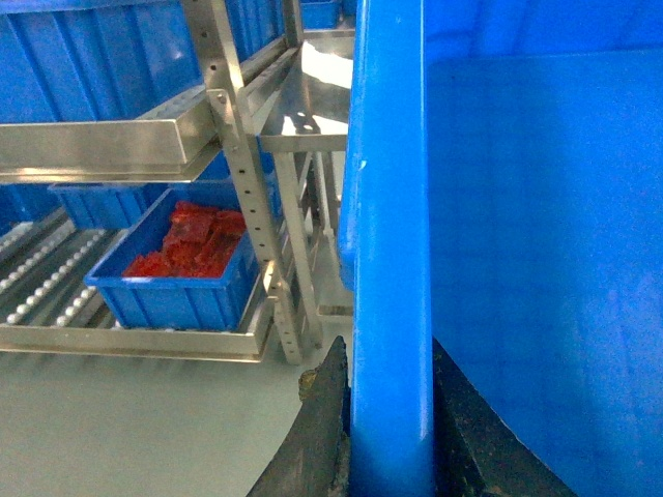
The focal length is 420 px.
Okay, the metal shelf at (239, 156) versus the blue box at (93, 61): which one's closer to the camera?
The blue box, by the look of it.
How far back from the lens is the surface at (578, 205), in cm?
Estimated at 24.8 centimeters.
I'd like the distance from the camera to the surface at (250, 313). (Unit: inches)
That's 40.7 inches.
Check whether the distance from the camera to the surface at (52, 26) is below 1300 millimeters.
Yep
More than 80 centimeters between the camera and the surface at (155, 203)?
Yep
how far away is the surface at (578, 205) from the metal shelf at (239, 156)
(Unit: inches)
Somewhere around 25.6 inches.
